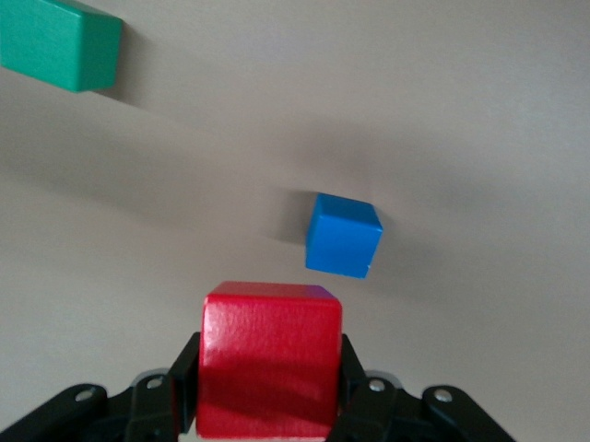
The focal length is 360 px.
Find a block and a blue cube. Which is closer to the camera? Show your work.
Block: pixel (269, 358), depth ~ 12.3 cm
Blue cube: pixel (345, 232), depth ~ 27.0 cm
Compare the depths: 12.3 < 27.0
Closer to the camera: block
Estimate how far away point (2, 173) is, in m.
0.300
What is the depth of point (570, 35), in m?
0.252
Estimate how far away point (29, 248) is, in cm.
33.1
